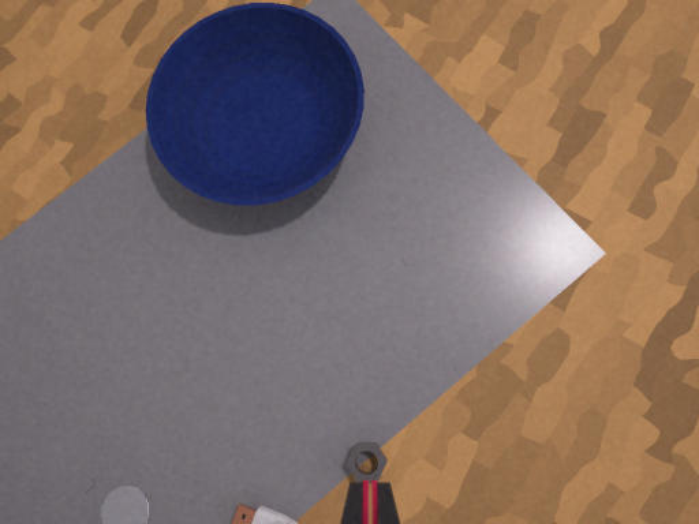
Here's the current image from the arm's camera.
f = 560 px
**How far away does the nut near (358,470) sit from the point where this was shot?**
It's roughly 25.5cm from the lens.

**Give the 3D distance separating point (328,135) and the nut near (358,470).**
Just about 16.4cm.

**Are the camera and the bowl near (254,104) separated by more than 21cm?**
Yes

**What's the camera depth reading for point (477,400)?**
Roughly 26.5cm.

**Point (55,10) is further than the coin near (126,506) by how much?**
Depth difference is 6.6cm.

